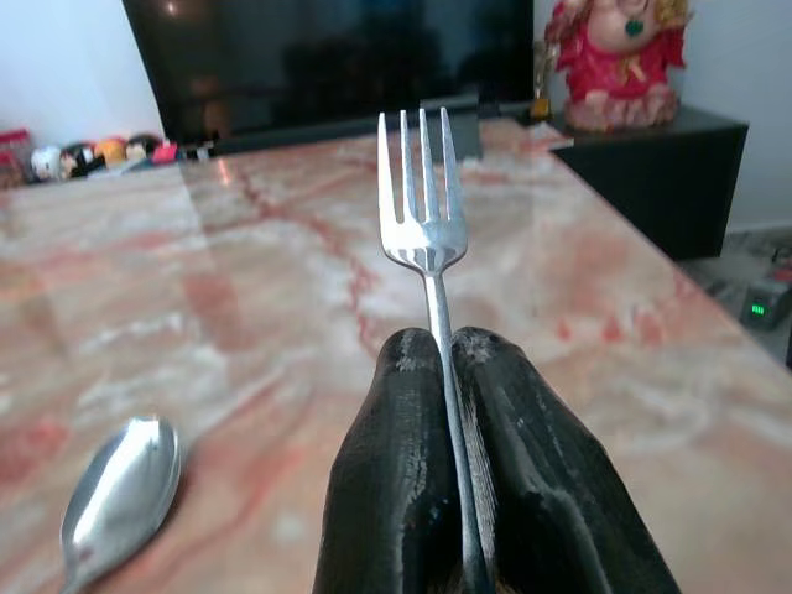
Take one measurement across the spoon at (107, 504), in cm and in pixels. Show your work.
Physical size ≈ 3.5 cm
Edges: (75, 488), (157, 529)
Size in pixels = √((157 - 75)² + (529 - 488)²) = 92 px
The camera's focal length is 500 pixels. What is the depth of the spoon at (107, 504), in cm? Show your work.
Depth = focal length × physical size / size in pixels = 500 × 3.5 / 92 = 19.0 cm
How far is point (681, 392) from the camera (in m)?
0.209
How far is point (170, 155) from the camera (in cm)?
137.4
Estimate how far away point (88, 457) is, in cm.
22.5
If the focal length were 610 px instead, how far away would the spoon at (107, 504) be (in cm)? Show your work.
Depth = focal length × physical size / size in pixels = 610 × 3.5 / 92 = 23.2 cm
